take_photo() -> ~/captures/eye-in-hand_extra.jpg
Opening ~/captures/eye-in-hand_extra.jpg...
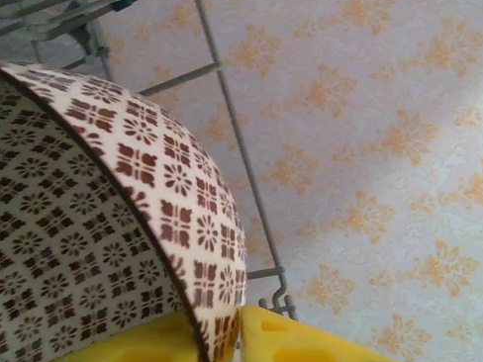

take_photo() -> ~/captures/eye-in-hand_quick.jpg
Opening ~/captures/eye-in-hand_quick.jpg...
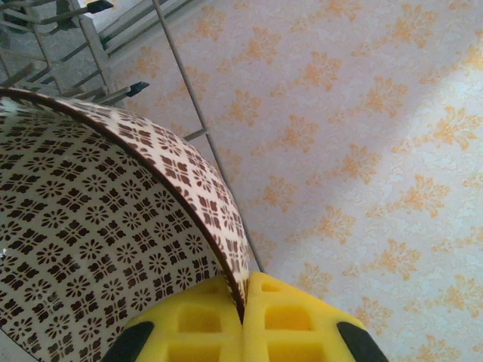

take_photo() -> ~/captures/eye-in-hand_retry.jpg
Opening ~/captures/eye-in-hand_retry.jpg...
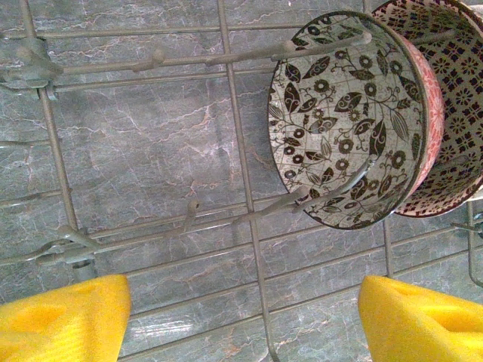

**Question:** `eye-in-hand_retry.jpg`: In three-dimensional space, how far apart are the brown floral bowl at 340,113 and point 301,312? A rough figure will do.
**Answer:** 17 centimeters

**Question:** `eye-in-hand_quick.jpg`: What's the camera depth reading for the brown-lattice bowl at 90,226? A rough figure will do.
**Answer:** 14 centimeters

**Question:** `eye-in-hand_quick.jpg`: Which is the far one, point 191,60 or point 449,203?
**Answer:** Point 191,60

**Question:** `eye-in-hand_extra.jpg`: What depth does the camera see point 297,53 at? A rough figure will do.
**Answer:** 43 centimeters

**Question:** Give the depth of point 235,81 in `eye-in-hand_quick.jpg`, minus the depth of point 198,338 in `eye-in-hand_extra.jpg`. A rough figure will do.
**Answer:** 38 centimeters

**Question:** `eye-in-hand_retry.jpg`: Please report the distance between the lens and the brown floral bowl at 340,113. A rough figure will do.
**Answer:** 21 centimeters

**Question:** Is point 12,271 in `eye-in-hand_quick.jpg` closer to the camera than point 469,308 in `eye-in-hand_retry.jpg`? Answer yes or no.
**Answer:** No

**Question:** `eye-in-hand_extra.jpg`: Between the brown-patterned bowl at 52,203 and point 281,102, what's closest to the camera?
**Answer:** The brown-patterned bowl at 52,203

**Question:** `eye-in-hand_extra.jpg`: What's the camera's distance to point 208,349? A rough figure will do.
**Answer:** 7 centimeters

